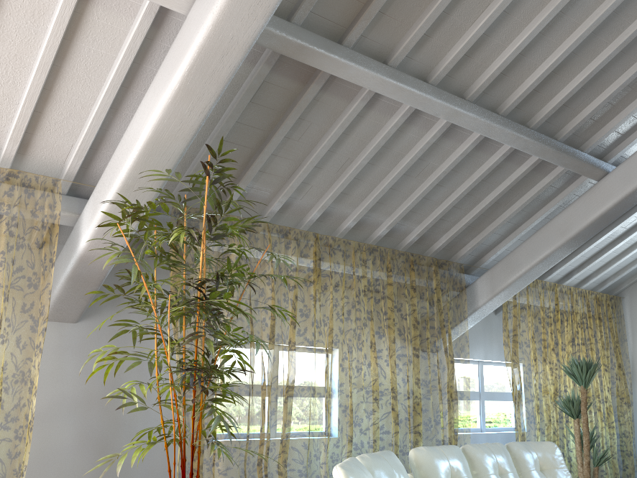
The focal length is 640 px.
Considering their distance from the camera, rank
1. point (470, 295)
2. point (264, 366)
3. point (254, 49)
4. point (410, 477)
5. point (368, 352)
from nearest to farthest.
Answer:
1. point (410, 477)
2. point (254, 49)
3. point (470, 295)
4. point (264, 366)
5. point (368, 352)

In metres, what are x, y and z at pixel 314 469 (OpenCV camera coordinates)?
(-0.06, 3.49, 9.64)

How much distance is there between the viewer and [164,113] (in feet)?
12.5

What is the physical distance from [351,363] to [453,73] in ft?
17.1

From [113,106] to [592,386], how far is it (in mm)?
13236

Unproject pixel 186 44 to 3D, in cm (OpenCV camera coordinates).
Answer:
(-73, -108, 358)

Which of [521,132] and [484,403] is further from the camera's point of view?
[484,403]

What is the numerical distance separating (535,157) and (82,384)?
178 inches

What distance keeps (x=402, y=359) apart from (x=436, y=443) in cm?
158

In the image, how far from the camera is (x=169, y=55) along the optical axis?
12.4ft

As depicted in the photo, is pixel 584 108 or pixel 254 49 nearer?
pixel 254 49

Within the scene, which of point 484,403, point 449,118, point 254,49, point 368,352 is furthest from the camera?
point 368,352

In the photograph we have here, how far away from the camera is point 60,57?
13.1 ft

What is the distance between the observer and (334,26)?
4306 mm

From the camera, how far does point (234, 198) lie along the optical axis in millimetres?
5353

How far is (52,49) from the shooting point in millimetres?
3856

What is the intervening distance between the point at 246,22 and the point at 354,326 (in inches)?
253

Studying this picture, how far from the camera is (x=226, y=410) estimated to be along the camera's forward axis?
9.60 metres

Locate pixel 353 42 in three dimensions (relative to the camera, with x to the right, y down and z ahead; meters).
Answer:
(0.24, -1.34, 4.37)

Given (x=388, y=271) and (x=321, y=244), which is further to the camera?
(x=388, y=271)

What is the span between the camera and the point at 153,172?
416cm

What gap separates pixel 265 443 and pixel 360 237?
182 inches

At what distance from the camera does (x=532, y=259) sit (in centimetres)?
664
